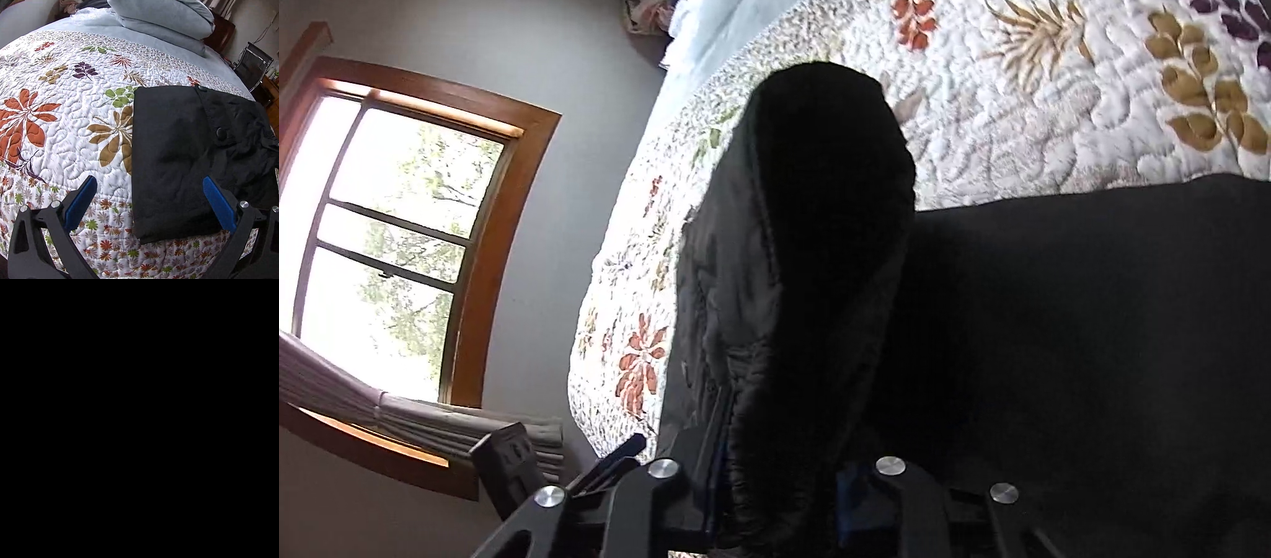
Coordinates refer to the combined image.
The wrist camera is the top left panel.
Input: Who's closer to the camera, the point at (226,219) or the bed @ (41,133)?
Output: The point at (226,219) is nearer the lens.
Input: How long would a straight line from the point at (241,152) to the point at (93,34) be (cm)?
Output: ~70.5 cm
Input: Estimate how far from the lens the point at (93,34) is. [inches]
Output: The depth is 17.8 in.
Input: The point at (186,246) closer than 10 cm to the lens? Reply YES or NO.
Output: NO
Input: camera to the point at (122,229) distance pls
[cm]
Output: Maybe 13.0 cm.
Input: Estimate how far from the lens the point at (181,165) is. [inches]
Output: It's about 5.8 in away.
